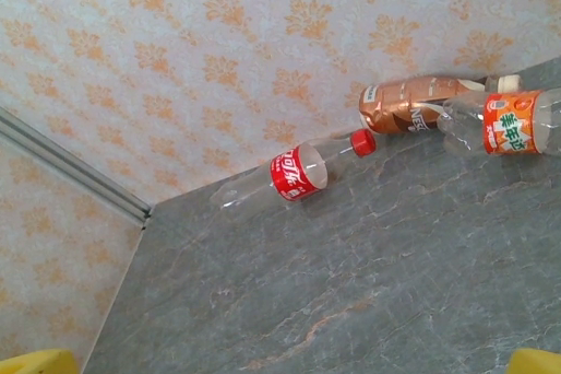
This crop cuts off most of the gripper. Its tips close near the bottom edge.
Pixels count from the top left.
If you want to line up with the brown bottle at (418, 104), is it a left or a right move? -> right
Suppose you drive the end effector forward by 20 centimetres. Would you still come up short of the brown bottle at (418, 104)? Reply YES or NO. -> YES
